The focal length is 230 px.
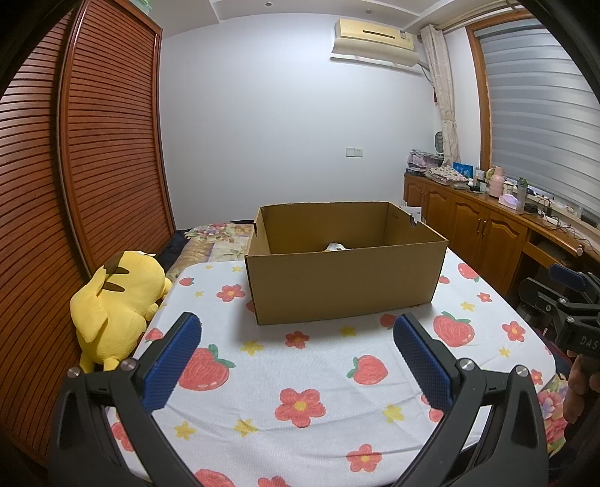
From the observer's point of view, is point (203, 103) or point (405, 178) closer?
point (203, 103)

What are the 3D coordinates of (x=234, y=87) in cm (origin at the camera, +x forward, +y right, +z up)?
(167.4, -58.7, 147.7)

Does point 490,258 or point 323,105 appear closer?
point 490,258

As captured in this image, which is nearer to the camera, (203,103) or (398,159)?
(203,103)

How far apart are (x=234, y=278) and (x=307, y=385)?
28.5 cm

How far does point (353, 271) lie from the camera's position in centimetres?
30.7

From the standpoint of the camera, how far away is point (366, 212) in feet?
1.69

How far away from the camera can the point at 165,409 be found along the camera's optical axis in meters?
0.19

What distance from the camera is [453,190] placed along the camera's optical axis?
1.49m

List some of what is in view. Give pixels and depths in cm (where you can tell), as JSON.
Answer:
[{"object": "slatted wooden wardrobe", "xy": [93, 150]}, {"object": "open brown cardboard box", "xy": [345, 285], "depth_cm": 31.8}, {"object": "white strawberry-and-flower cloth", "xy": [300, 375], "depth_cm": 25.7}, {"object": "yellow plush toy", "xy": [116, 299], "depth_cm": 49.6}]

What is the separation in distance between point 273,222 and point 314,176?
1773mm

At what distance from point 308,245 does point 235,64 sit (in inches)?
81.54

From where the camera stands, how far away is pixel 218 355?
28.4 cm

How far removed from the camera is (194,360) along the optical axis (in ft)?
0.89

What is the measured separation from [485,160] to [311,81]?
1.73 m

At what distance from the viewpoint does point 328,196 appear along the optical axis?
2.25 metres

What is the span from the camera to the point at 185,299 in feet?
1.30

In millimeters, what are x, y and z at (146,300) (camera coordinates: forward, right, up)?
(570, -457, -156)
